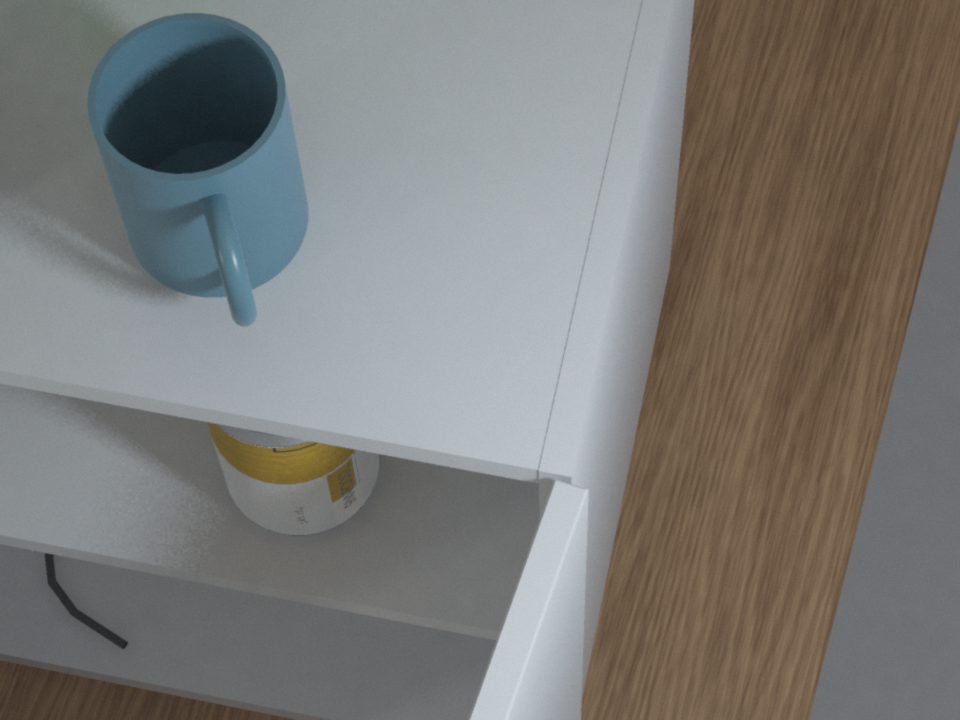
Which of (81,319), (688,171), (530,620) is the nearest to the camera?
(530,620)

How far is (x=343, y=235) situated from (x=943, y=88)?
61.5 centimetres

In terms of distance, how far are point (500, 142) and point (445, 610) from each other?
238 mm

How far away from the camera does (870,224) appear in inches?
55.44

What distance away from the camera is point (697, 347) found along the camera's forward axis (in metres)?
1.375

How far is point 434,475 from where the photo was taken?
111.7 cm

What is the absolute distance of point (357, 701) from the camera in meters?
1.270

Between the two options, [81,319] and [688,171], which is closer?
[81,319]

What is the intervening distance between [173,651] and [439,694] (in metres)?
0.149

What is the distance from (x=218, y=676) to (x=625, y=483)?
0.255 meters

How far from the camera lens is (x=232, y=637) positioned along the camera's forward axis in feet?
4.228

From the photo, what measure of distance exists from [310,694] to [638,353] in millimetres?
260

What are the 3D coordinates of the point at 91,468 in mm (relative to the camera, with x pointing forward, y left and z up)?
(1123, 187, -52)

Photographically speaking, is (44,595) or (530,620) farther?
(44,595)

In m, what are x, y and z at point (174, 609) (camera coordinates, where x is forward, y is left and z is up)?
(1.297, 0.170, -0.139)

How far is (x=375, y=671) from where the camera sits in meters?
1.278

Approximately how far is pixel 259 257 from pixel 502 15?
0.162m

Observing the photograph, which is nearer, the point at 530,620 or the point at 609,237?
the point at 530,620

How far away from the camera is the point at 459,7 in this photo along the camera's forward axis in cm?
100.1

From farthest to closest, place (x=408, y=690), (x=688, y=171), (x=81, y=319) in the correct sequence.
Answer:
1. (x=688, y=171)
2. (x=408, y=690)
3. (x=81, y=319)

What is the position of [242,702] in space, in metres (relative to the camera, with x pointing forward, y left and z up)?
(1.273, 0.129, -0.187)

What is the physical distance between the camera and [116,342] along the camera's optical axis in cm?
93.4

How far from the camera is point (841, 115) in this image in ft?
4.734
